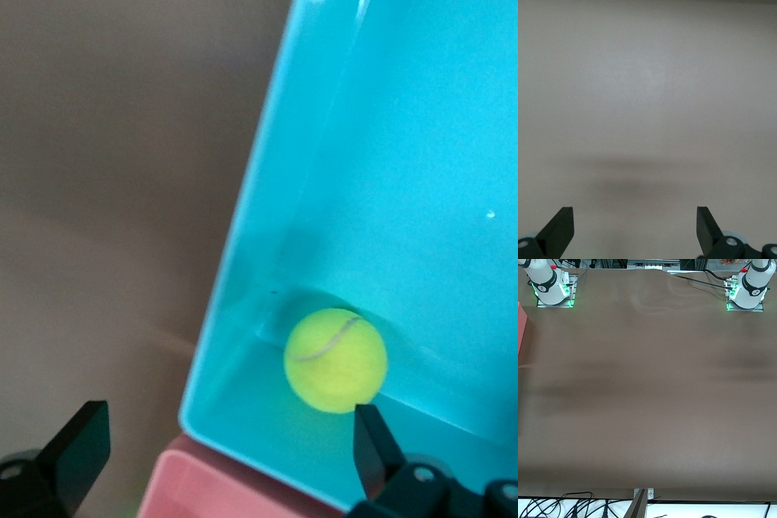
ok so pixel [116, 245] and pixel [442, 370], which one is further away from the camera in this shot pixel [116, 245]
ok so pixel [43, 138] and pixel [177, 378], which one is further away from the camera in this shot pixel [177, 378]
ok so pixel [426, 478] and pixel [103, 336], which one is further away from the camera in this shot pixel [103, 336]
